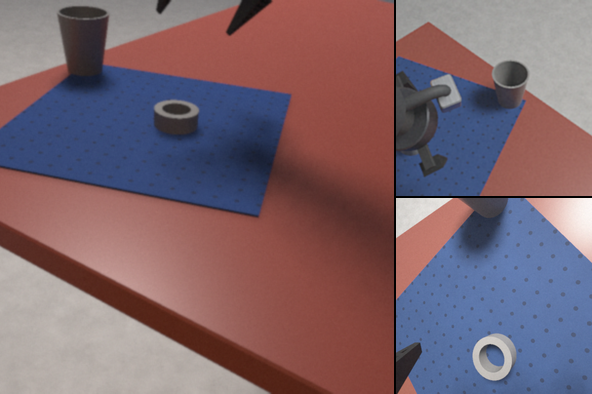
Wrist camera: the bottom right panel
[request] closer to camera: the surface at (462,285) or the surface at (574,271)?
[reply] The closer one is the surface at (574,271).
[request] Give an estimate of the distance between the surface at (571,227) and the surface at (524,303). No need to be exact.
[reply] About 0.10 metres apart.
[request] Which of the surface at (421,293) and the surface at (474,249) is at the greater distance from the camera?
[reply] That would be the surface at (421,293).
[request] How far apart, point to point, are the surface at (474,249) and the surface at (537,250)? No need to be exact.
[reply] About 0.08 metres.
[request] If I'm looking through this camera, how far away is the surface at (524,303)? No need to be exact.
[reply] Approximately 0.19 metres.
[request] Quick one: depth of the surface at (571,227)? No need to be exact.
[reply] That's 0.17 metres.
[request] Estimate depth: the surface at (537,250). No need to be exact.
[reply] Its depth is about 0.19 metres.
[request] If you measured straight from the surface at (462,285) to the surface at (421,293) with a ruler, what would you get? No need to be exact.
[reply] The distance is about 0.07 metres.
